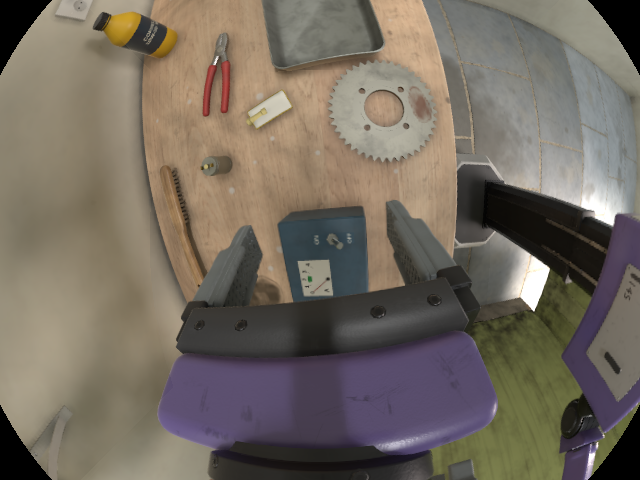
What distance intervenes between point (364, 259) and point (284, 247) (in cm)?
11.2

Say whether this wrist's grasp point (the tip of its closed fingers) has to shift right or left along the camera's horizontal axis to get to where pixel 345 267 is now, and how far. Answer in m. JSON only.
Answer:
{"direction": "right", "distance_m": 0.035}

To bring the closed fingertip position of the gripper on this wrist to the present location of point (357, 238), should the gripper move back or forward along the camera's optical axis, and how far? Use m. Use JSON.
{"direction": "forward", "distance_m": 0.128}

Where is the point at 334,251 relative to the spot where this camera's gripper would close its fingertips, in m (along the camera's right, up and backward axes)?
(0.020, -0.023, -0.139)

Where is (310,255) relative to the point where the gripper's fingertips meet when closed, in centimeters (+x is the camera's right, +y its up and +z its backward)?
(-1.3, -2.9, -14.7)

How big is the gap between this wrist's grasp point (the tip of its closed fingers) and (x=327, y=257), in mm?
148

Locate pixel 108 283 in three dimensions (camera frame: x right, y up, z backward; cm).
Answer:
(-41.1, -8.5, -27.2)

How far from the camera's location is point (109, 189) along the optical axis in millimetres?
280

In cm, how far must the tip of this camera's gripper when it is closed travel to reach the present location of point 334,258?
14.8

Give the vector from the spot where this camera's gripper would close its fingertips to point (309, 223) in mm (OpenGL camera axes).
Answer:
(-14, 14, -131)

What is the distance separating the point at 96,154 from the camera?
23.5 cm

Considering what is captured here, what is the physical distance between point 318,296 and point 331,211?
0.425 feet

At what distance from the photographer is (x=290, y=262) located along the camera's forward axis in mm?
309

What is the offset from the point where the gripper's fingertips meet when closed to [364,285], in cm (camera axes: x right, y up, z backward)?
(6.4, -7.3, -15.1)

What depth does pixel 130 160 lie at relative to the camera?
0.326m

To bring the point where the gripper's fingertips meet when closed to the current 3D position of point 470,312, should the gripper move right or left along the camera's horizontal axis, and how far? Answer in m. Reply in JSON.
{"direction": "right", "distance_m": 0.053}

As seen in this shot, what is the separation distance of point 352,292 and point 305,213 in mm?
137

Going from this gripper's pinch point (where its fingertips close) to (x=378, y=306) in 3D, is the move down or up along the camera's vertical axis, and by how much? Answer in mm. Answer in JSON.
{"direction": "down", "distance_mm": 27}

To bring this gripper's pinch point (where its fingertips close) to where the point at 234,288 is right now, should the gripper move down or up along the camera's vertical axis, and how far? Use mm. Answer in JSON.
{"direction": "down", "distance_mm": 34}

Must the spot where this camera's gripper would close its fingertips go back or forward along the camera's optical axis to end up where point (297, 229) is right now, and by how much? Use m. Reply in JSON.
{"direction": "forward", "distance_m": 0.136}
